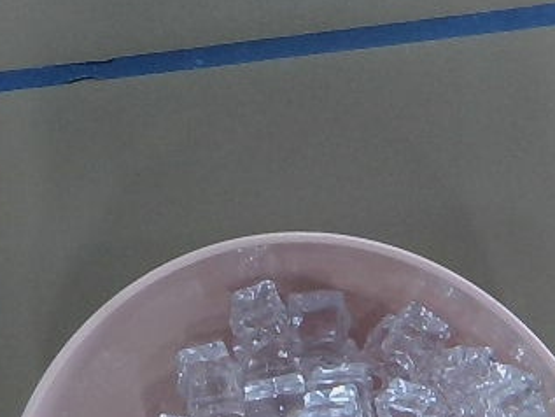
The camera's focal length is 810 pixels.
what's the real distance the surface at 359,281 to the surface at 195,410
9.0 cm.

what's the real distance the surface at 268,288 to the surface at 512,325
9.5 cm.

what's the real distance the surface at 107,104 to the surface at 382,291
16.0 cm.

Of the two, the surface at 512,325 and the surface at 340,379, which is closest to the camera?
The surface at 512,325.

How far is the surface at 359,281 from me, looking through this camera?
30.3 cm.

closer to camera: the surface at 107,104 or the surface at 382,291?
The surface at 382,291.

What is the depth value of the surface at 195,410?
33.5 cm.

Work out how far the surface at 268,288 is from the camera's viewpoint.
31.9 cm.

